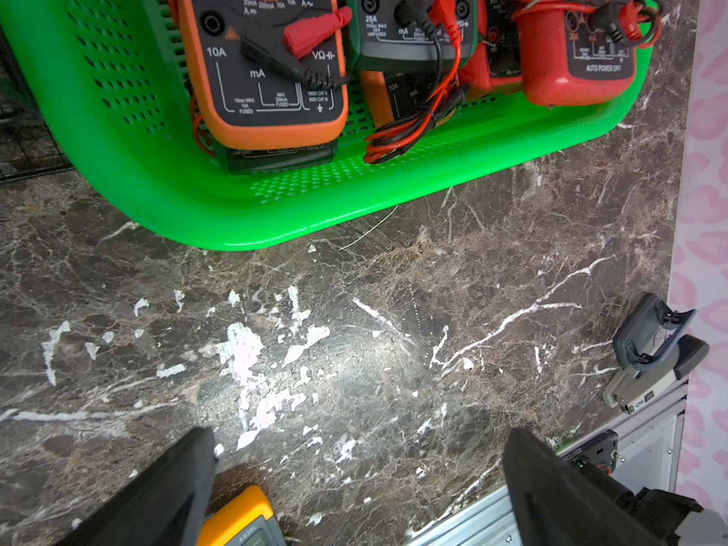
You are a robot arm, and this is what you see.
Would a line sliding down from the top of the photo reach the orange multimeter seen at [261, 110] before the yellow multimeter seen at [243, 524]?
Yes
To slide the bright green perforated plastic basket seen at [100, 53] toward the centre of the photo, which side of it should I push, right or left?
Left
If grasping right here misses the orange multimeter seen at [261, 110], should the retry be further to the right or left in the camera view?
Left
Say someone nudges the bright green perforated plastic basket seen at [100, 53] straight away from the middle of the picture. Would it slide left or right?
Left
